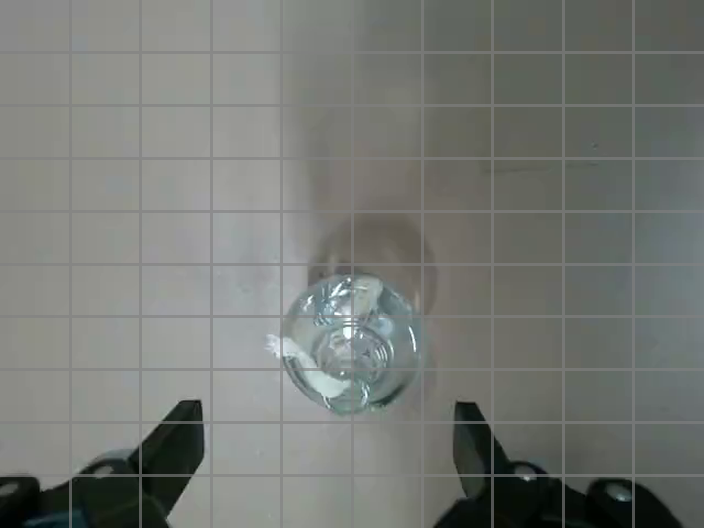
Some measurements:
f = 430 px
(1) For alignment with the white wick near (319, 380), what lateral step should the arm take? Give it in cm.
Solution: 0.7 centimeters to the left
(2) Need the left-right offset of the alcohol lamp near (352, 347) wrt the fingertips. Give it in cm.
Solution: 0.7 centimeters to the right
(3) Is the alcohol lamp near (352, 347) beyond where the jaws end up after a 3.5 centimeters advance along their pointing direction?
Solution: yep
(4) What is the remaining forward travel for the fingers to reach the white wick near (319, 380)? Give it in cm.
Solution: ~2.8 centimeters
